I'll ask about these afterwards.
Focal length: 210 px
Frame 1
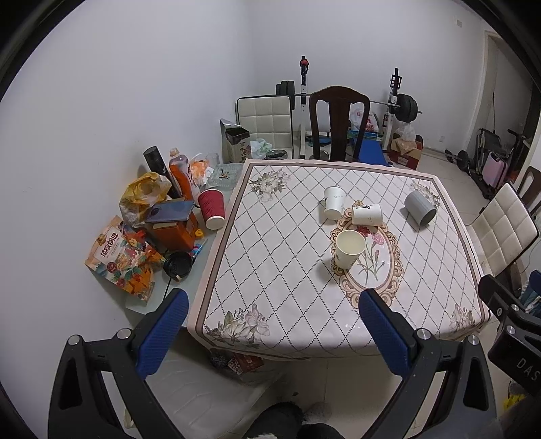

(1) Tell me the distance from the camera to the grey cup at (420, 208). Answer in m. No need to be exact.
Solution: About 0.55 metres.
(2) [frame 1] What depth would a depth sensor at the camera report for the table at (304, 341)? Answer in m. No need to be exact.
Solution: About 0.42 metres from the camera.
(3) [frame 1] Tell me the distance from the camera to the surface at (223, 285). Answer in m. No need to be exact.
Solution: Maybe 0.53 metres.
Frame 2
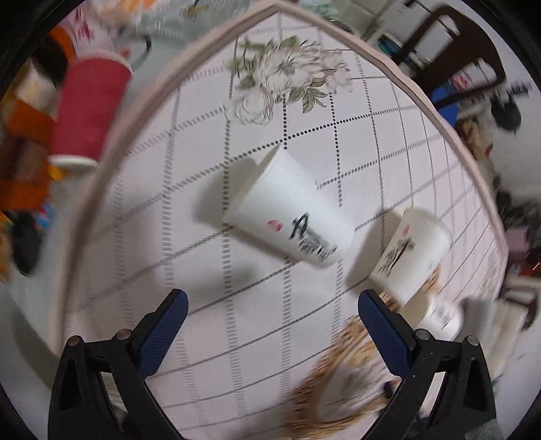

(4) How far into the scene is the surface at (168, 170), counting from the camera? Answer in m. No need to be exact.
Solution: Close to 0.17 metres.
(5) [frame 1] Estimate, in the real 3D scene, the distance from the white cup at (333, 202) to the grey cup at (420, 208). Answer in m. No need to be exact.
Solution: I'd say 0.30 metres.
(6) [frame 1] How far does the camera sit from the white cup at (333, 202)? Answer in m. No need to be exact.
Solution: The camera is 0.60 metres from the white cup at (333, 202).
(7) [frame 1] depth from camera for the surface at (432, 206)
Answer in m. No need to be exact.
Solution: About 0.53 metres from the camera.
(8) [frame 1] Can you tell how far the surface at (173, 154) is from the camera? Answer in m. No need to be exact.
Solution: About 0.58 metres from the camera.
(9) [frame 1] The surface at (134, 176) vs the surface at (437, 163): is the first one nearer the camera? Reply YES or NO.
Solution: YES
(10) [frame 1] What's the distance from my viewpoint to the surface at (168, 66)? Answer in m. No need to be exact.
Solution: Looks like 0.58 metres.
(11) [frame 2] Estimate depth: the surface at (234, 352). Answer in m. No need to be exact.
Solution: Maybe 0.19 metres.
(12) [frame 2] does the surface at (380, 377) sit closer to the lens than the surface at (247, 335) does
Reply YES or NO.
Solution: NO
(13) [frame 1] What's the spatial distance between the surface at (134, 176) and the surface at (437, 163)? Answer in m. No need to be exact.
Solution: Just about 3.17 metres.
